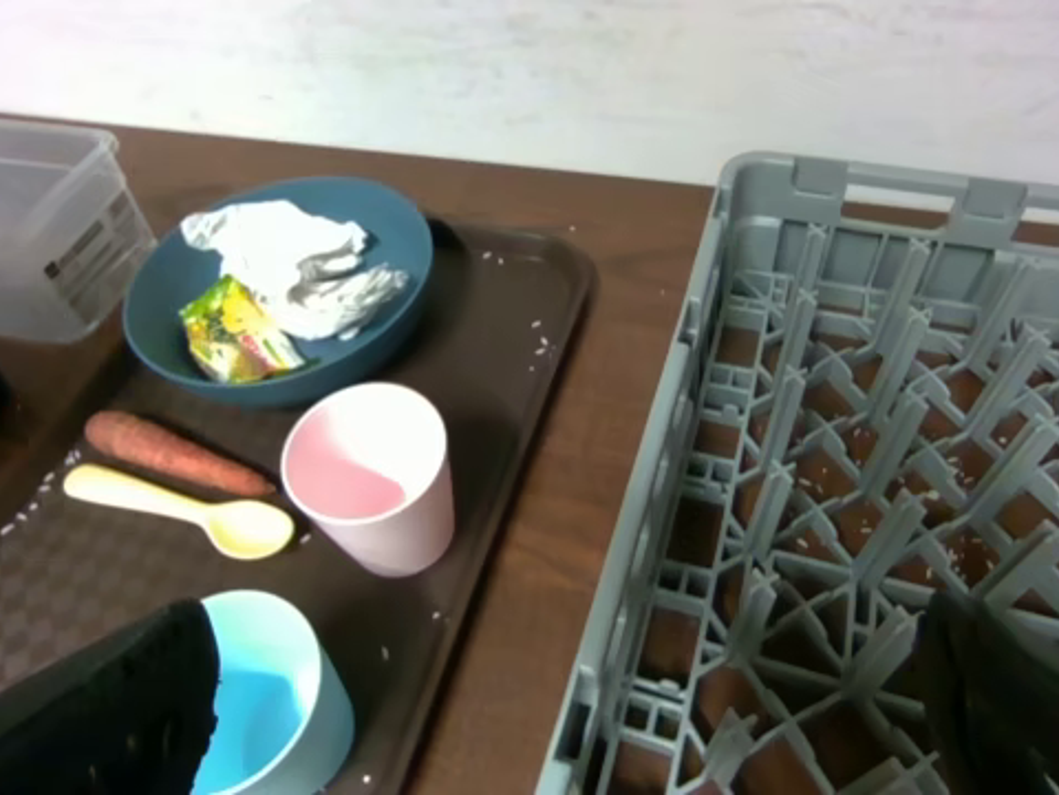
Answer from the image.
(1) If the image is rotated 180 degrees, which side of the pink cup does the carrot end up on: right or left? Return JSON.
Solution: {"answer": "right"}
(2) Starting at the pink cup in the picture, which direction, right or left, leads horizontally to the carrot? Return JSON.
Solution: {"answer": "left"}
